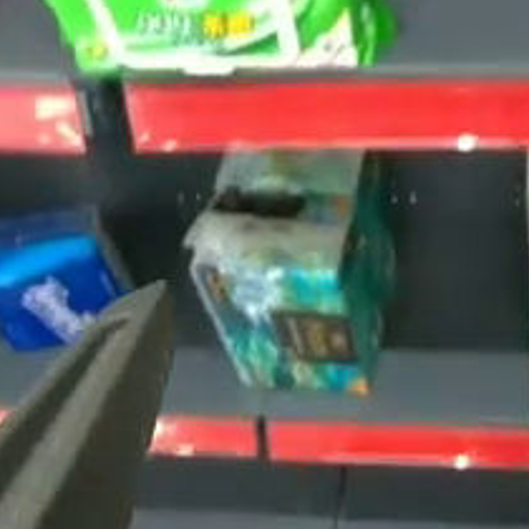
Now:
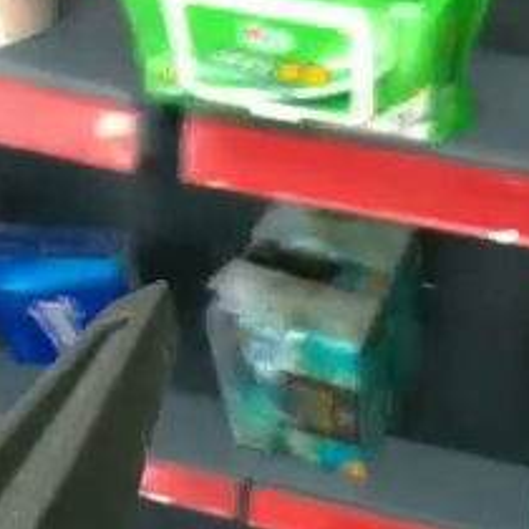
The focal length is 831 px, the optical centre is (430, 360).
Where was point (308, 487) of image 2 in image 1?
[320, 413]
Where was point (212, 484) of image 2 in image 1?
[229, 429]
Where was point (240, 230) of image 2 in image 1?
[202, 185]
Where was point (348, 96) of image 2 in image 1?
[275, 38]
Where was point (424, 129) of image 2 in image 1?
[352, 55]
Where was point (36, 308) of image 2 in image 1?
[24, 296]
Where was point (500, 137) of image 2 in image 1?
[426, 47]
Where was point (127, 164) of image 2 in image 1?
[78, 144]
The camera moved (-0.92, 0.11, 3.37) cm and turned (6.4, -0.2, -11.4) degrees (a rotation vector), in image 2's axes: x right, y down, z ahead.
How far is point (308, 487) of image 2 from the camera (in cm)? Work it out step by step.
Same point in image 1: (320, 413)
Lens distortion: small
Without the rotation = (320, 413) rotated by (-6.4, 0.2, 11.4) degrees = (304, 484)
Disparity in x = 304 − 308 = -4 px, too small to triangulate
Estimated depth ≈ 78.9 cm
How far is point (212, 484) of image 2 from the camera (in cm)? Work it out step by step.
Same point in image 1: (229, 429)
Lens distortion: small
Without the rotation = (229, 429) rotated by (-6.4, 0.2, 11.4) degrees = (210, 481)
Disparity in y = 481 − 484 = -3 px, too small to triangulate
Estimated depth ≈ 79.8 cm
